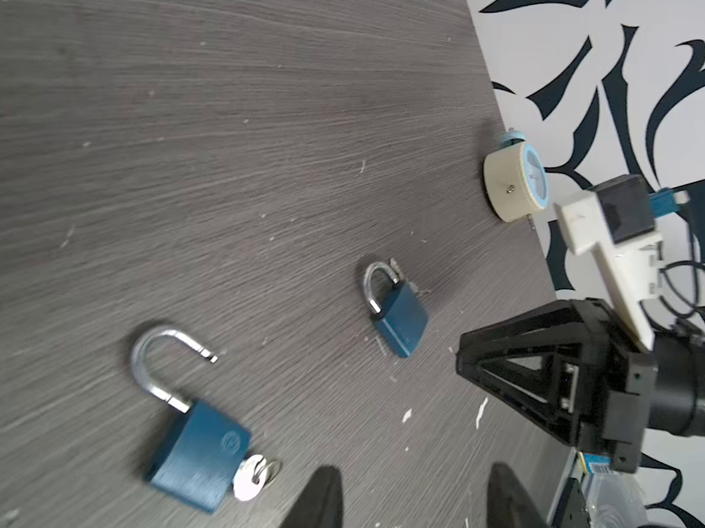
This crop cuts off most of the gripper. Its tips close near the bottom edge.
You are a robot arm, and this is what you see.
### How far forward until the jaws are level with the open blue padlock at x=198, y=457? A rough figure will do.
70 millimetres

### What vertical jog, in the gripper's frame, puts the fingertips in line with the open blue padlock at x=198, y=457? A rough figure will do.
Down: 76 millimetres

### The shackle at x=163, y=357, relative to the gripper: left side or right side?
Left

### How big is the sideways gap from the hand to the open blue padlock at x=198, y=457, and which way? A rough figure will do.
Left: 96 millimetres

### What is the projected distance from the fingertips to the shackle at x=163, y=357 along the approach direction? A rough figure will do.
97 millimetres

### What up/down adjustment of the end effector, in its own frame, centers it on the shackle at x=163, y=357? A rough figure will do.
Down: 42 millimetres

